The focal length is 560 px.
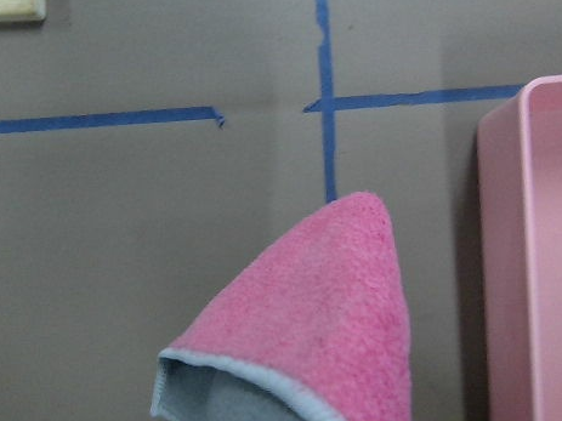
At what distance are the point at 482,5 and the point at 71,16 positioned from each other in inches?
12.55

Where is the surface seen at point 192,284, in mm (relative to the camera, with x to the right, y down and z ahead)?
(-70, 58, 444)

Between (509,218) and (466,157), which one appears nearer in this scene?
(509,218)

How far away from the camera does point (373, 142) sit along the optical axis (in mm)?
438

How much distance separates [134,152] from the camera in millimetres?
439

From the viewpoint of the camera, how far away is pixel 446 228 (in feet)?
1.445

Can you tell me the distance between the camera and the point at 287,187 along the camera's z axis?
0.440 meters

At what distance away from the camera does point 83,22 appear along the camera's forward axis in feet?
1.422

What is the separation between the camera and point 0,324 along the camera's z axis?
0.446 metres

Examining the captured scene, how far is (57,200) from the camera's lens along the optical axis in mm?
441

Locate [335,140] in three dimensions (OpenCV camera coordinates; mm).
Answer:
(43, -55, 438)

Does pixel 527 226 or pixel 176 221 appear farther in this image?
pixel 176 221

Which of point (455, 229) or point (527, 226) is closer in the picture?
point (527, 226)

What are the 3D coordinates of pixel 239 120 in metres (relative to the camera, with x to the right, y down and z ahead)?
(-0.032, -0.070, 0.438)

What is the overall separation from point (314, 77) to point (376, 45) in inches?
2.12

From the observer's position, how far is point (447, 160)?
1.439 feet

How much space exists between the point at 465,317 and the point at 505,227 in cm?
9.8

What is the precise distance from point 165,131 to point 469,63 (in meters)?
0.242

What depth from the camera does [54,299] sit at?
0.445m

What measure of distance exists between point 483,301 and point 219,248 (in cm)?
21.3

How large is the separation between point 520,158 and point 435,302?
14.7 cm

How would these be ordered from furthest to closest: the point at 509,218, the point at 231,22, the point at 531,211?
the point at 231,22
the point at 509,218
the point at 531,211

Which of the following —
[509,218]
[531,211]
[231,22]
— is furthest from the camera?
[231,22]
